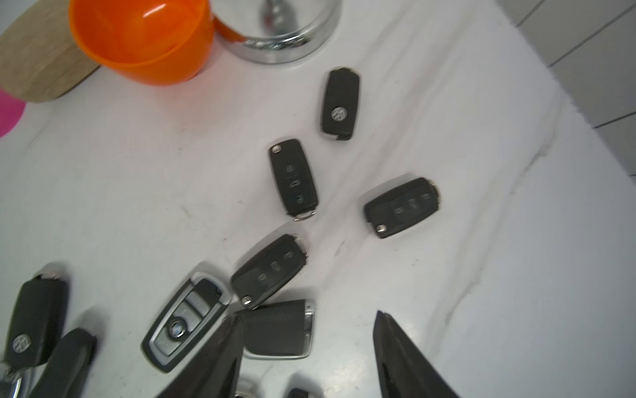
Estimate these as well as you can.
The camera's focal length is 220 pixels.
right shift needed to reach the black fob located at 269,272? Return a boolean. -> false
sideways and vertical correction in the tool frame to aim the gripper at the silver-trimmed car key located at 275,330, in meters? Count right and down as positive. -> [-0.028, 0.082]
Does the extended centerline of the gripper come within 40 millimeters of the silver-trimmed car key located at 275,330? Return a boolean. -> false
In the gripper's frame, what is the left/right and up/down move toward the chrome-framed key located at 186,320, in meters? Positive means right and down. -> [-0.100, 0.075]
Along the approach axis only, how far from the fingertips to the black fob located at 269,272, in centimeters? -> 7.8
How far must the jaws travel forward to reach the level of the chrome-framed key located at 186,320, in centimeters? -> 5.7
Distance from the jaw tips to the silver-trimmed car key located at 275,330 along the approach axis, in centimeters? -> 5.4
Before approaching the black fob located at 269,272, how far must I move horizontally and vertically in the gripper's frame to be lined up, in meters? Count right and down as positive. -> [-0.035, 0.046]
